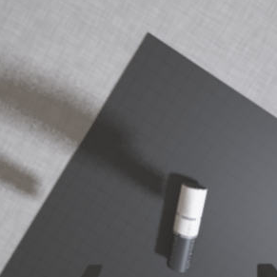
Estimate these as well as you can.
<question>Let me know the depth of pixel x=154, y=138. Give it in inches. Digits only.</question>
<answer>7.5</answer>
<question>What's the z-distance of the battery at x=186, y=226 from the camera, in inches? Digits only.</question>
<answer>7.1</answer>
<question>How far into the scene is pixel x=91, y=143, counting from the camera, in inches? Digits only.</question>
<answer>7.6</answer>
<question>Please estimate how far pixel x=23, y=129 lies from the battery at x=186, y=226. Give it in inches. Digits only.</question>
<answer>4.3</answer>
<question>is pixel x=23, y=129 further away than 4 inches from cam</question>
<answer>Yes.</answer>
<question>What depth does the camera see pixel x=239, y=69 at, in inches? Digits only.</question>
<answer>7.2</answer>
